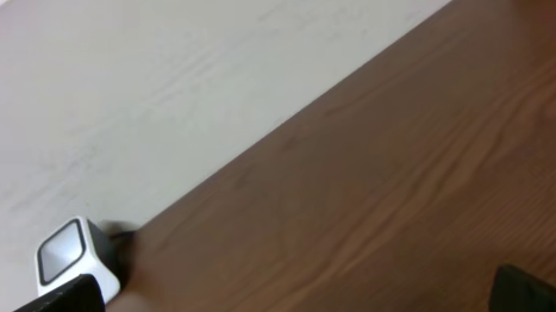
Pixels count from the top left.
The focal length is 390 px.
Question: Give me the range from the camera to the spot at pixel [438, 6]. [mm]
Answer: 622 millimeters

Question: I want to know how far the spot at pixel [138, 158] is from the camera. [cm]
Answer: 59.9 centimeters

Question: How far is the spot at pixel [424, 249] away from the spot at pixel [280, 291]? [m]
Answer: 0.132 meters

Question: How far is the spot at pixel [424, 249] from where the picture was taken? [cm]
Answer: 28.8 centimeters

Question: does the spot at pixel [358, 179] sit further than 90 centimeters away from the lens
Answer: no

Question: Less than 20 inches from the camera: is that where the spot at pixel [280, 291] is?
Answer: yes

